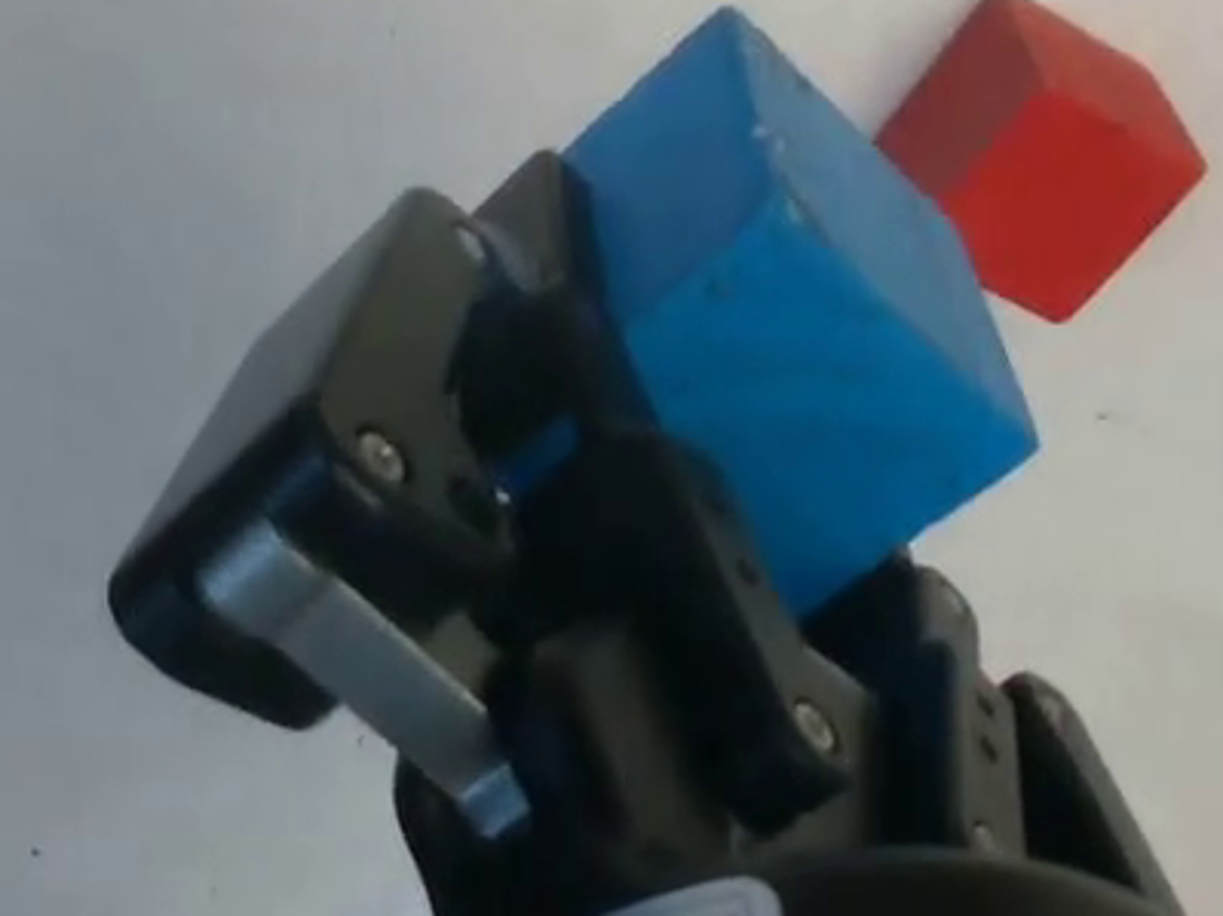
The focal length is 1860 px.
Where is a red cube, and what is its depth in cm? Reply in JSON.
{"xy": [1043, 145], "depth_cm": 42.1}
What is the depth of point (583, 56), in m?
0.461
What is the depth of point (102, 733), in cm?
63.1
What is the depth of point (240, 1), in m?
0.453
